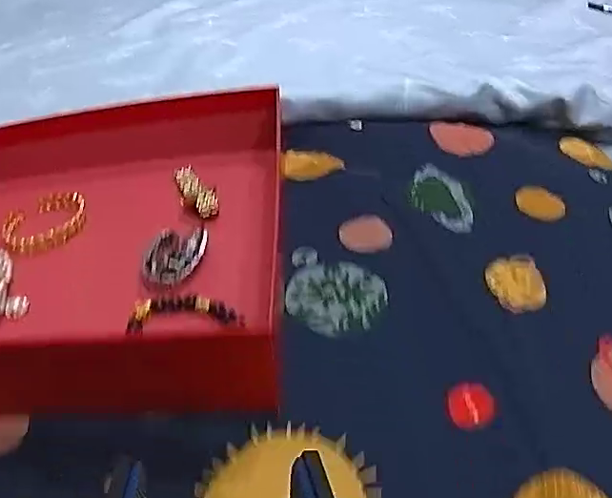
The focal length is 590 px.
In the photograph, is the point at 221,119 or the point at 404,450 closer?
the point at 404,450

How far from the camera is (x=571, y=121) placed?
44.3 cm

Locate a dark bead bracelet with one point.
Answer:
[187, 312]

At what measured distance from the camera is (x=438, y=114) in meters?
0.44

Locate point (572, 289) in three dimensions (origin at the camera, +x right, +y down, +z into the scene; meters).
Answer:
(0.144, 0.017, 0.295)

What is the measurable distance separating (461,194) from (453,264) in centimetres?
7.5

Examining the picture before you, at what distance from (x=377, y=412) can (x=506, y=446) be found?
0.184ft

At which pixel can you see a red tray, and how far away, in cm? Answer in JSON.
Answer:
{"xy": [60, 370], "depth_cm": 22.0}

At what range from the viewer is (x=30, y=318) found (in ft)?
0.97

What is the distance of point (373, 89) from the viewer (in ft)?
1.44

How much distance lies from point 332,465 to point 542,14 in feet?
2.04

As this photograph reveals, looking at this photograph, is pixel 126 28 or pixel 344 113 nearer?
pixel 344 113

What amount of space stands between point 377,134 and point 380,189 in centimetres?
6.7

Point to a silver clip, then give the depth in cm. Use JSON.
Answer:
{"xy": [175, 259], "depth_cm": 30.9}

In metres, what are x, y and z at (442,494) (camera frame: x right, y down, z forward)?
(0.054, 0.090, 0.205)

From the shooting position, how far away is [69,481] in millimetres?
213

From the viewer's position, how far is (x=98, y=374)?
0.725ft

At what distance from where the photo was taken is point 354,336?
273 mm

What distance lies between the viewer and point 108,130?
411mm

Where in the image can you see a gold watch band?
[195, 193]

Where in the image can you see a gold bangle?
(44, 226)

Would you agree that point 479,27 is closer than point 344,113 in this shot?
No
